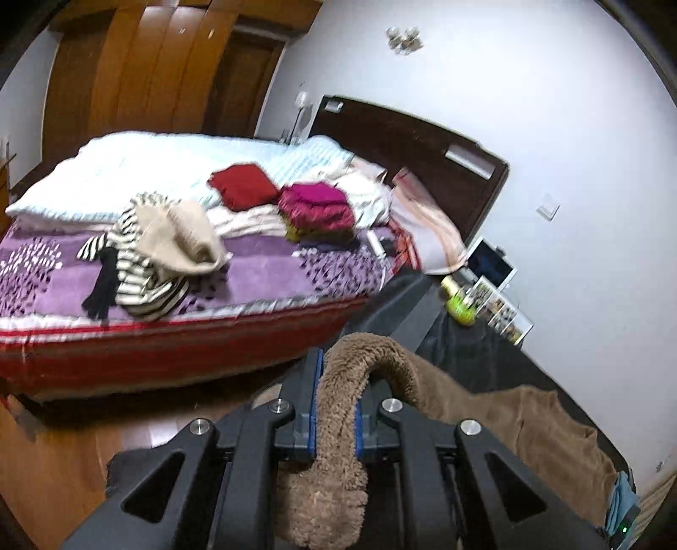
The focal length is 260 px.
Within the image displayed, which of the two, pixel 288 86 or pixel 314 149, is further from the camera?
pixel 288 86

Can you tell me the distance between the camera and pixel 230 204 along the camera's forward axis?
87.4cm

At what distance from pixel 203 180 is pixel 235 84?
2924 millimetres

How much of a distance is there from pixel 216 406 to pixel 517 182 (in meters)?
1.567

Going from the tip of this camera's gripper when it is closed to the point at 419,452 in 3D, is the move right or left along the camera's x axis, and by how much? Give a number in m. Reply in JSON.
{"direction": "right", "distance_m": 0.023}

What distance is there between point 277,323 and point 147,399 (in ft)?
1.915

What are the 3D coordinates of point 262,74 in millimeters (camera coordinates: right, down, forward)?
(-984, -2949, 2588)

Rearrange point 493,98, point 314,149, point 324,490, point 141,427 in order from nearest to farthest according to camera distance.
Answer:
point 324,490 → point 141,427 → point 493,98 → point 314,149

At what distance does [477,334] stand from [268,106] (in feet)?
12.039

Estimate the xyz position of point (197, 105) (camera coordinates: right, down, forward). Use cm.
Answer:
(-148.8, -200.9, 203.2)

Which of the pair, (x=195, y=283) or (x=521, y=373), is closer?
(x=521, y=373)

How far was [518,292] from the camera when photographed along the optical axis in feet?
3.239

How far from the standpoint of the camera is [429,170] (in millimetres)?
1244

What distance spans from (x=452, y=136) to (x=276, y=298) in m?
1.193

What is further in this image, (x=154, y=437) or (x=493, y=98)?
(x=493, y=98)

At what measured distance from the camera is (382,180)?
1.449 meters

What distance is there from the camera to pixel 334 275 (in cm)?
90.3

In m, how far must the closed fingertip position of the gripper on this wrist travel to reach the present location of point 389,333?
0.289

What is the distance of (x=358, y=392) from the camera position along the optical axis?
0.086 m

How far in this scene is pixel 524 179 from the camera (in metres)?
0.874

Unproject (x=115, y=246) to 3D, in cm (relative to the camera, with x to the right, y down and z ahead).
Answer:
(-59.5, -11.5, 52.0)

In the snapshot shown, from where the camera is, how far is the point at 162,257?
55.4cm

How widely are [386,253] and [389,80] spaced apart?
131.9cm

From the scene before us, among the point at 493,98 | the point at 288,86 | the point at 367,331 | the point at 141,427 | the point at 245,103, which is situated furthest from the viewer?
the point at 245,103

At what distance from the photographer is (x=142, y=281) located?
54.4 centimetres

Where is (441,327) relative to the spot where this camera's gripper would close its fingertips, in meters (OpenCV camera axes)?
(0.205, 0.039, 0.332)

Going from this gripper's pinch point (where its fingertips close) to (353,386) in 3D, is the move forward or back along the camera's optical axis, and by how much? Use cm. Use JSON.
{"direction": "back", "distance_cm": 4.3}
